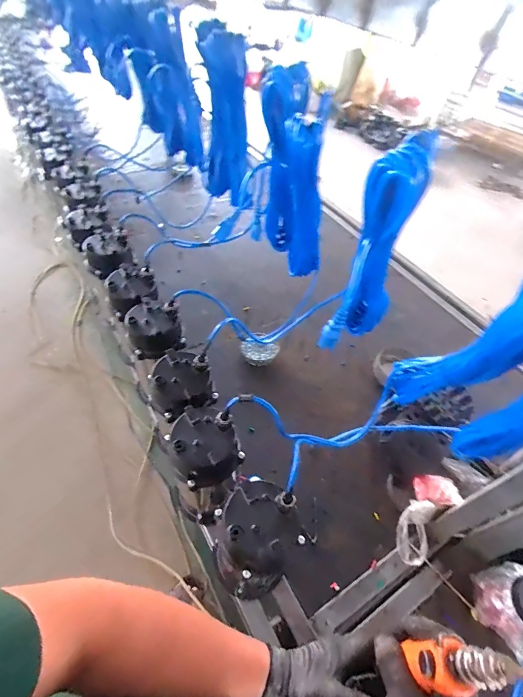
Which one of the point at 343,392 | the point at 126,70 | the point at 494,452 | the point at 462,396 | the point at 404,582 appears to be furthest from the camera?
the point at 126,70

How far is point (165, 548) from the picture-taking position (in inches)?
57.88

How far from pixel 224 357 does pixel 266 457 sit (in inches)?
11.89

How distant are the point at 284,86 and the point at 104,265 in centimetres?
58.6

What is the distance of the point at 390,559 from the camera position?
72.3 cm

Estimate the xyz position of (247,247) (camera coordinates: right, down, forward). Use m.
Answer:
(-0.047, -0.343, 1.225)

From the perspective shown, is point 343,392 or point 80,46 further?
point 80,46

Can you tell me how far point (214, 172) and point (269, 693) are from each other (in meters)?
1.008

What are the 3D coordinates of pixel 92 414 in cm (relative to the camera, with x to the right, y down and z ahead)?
(-82.0, 32.1, 173.6)

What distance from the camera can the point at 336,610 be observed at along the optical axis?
0.671 meters

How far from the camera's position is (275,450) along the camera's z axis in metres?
0.901

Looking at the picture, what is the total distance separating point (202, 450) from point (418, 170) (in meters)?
0.511

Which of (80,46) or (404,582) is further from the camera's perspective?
(80,46)

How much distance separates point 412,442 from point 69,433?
1565 mm

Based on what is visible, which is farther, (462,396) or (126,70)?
(126,70)

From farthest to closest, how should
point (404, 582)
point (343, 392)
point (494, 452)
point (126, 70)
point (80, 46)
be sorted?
1. point (80, 46)
2. point (126, 70)
3. point (343, 392)
4. point (404, 582)
5. point (494, 452)

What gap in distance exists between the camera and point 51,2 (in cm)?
144.9

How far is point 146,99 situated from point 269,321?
78.0cm

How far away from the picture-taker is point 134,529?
1.557m

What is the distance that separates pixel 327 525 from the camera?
81.4 cm

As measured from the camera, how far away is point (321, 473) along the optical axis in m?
0.836

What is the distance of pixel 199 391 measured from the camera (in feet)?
2.220

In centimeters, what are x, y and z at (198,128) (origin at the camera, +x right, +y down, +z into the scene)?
(-17.0, -59.5, 97.0)
